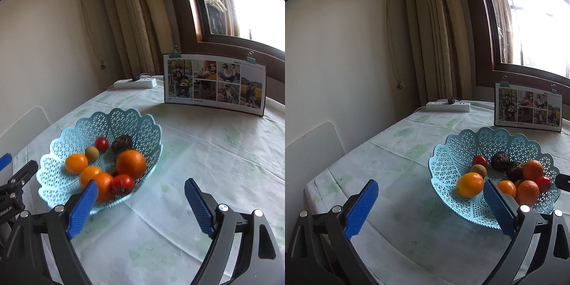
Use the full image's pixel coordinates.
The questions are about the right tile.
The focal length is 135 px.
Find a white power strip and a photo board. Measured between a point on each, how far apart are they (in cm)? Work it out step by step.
White power strip: pixel (448, 106), depth ≈ 53.4 cm
Photo board: pixel (527, 107), depth ≈ 34.9 cm
Offset across the image ≈ 25.0 cm
Depth offset = 53.4 - 34.9 = 18.5 cm
Total distance = √(offset across the image² + depth offset²) = √(25.0² + 18.5²) = 31.1 cm
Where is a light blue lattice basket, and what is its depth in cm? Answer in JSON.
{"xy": [453, 153], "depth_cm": 24.9}
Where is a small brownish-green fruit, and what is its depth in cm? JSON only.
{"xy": [478, 171], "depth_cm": 20.9}
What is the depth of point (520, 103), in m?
0.354
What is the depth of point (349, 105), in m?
0.569
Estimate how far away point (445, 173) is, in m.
0.217
